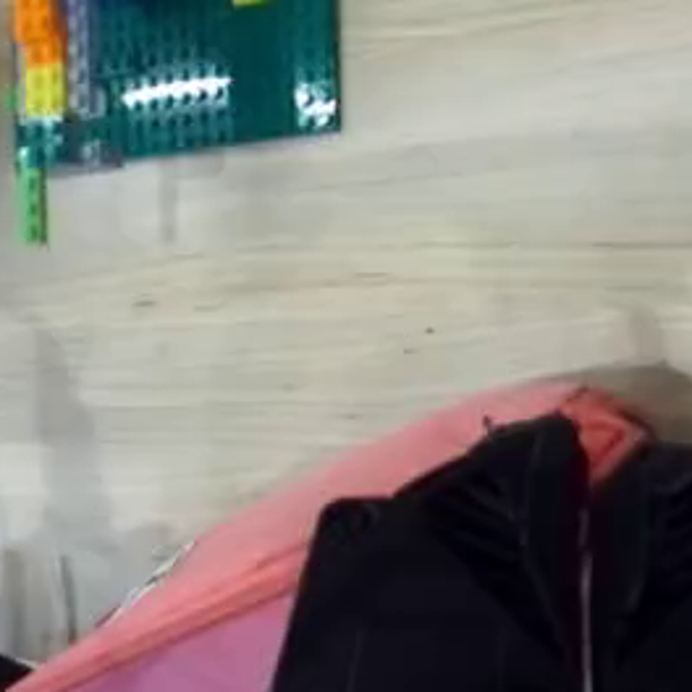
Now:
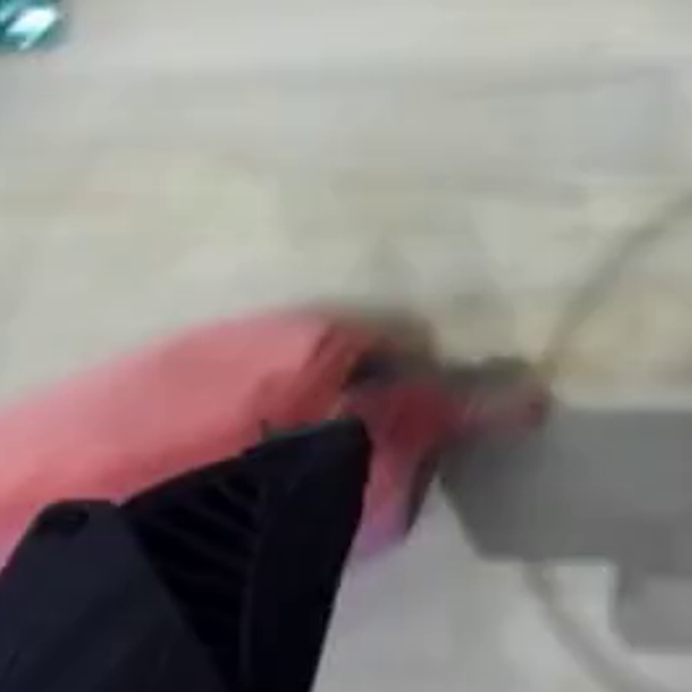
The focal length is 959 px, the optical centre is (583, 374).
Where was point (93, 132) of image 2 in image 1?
[369, 211]
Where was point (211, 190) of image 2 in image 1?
[477, 260]
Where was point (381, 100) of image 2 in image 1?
[643, 163]
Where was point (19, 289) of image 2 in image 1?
[303, 362]
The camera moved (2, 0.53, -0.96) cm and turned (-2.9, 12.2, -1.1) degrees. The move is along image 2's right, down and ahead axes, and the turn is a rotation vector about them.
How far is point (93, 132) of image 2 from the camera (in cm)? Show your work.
In image 1: (369, 211)
Lens distortion: small
Corrected for the turn = (369, 211) rotated by (2.9, -12.2, 1.1) degrees = (141, 140)
Parallax in x = 141 - 93 = 48 px
Pixels from centre = 141 - 583 = -442 px
Depth = (focal length × move right - pixels from centre × move ahead) / parallax = (959 × 2 - (-442) × (-0.96)) / 48 = (1918 - 424.32) / 48 = 1493.68 / 48 = 31.1 cm
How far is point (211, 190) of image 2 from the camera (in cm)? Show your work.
In image 1: (477, 260)
Lens distortion: small
Corrected for the turn = (477, 260) rotated by (2.9, -12.2, 1.1) degrees = (263, 199)
Parallax in x = 263 - 211 = 52 px
Pixels from centre = 263 - 583 = -320 px
Depth = (focal length × move right - pixels from centre × move ahead) / parallax = (959 × 2 - (-320) × (-0.96)) / 52 = (1918 - 307.2) / 52 = 1610.8 / 52 = 31.0 cm
